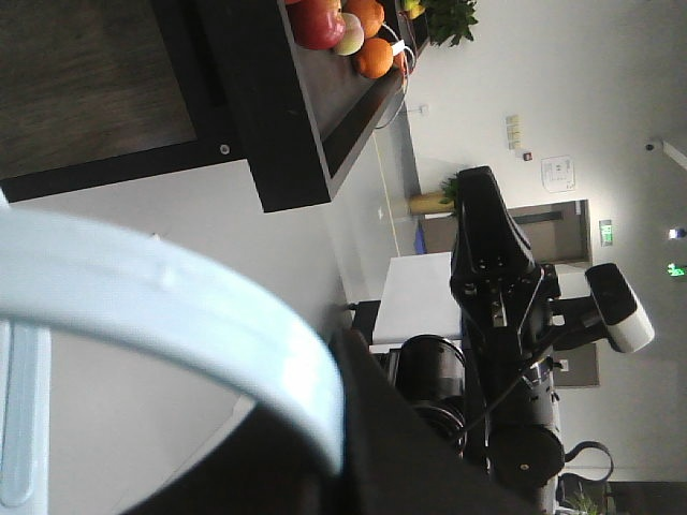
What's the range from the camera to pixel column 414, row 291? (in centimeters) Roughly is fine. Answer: 308 centimeters.
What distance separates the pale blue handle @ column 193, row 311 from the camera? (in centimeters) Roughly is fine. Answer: 7 centimeters.
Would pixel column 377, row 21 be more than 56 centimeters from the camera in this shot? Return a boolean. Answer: True
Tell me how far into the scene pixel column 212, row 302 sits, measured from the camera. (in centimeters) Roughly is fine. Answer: 7 centimeters.
